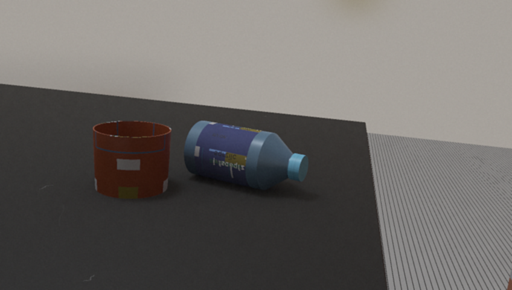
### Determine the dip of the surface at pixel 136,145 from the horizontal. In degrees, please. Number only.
89

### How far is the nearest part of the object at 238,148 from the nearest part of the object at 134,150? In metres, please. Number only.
0.023

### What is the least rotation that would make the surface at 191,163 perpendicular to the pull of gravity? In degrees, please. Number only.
69

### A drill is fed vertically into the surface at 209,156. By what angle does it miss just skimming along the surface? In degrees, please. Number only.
4

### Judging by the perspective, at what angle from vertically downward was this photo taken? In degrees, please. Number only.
76

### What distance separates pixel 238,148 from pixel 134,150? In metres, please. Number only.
0.115

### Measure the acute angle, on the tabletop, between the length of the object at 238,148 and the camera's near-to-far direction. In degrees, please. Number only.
64

